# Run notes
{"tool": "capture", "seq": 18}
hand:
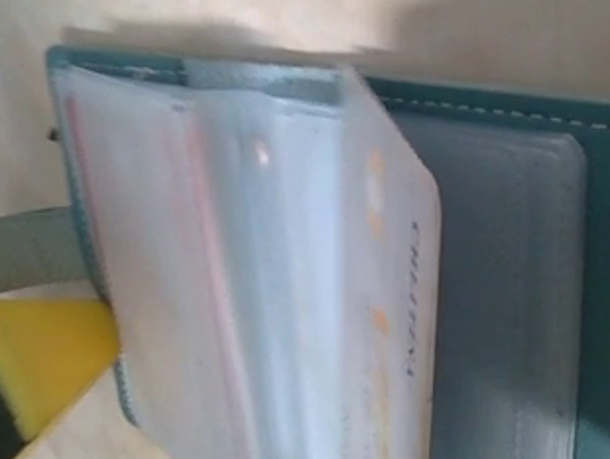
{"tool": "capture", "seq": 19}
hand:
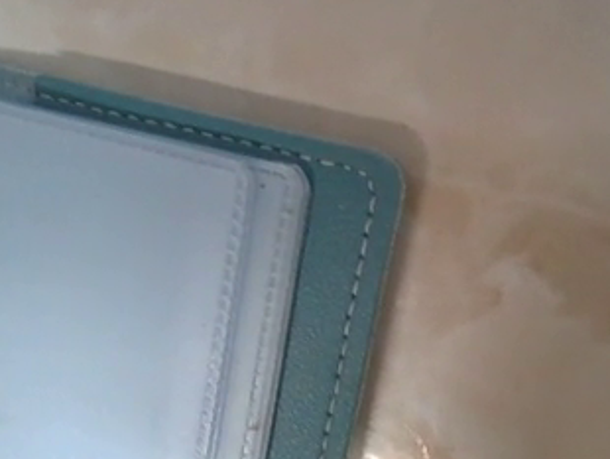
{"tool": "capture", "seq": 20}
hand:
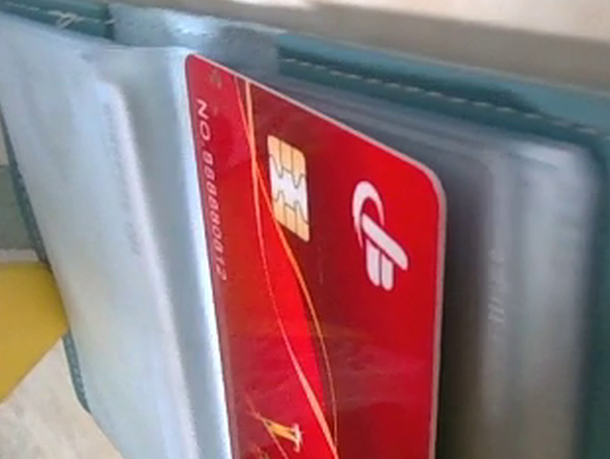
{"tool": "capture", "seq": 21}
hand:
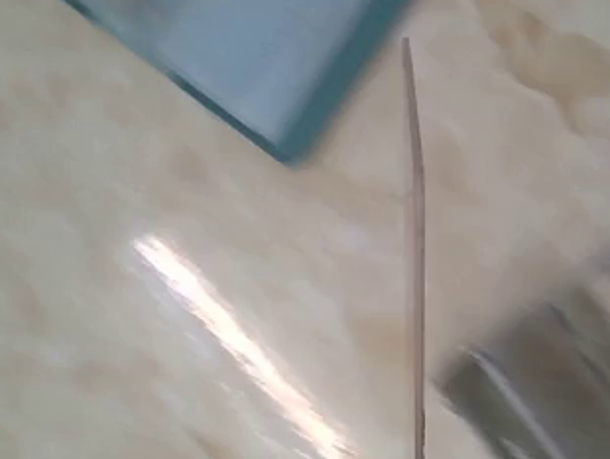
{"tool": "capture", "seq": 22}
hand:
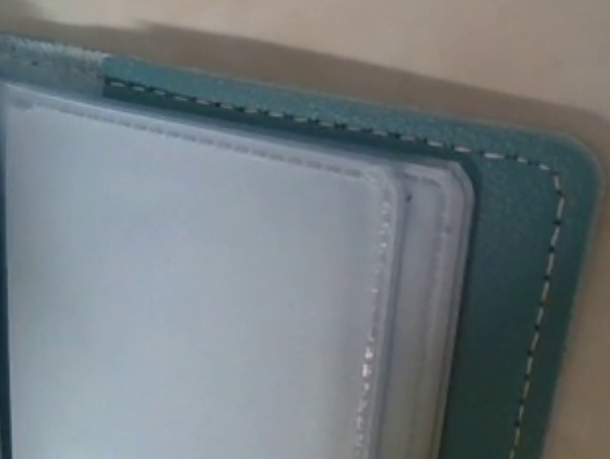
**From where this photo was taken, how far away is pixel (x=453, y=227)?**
roughly 7.8 cm

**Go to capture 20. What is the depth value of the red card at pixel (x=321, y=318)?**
roughly 9.6 cm

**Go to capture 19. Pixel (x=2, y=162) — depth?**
roughly 12.6 cm

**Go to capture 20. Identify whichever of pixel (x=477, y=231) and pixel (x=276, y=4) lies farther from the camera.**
pixel (x=276, y=4)

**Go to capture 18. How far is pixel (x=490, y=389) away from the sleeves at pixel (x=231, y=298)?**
roughly 6.2 cm

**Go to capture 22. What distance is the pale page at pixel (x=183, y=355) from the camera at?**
roughly 9.6 cm

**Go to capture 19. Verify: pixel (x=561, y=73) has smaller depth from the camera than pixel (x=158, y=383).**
yes

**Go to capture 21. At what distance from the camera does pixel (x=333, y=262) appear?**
roughly 28.4 cm

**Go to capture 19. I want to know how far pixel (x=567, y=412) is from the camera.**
roughly 10.4 cm

